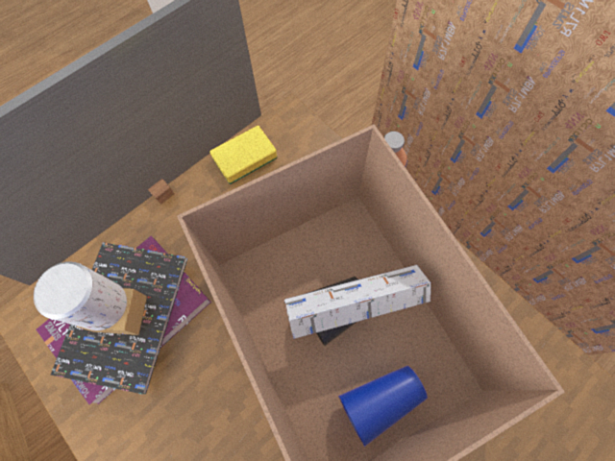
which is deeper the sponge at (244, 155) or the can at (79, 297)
The sponge.
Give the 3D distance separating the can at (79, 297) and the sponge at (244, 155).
15.5 inches.
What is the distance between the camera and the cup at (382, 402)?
22.7 inches.
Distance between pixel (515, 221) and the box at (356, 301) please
29.6 inches.
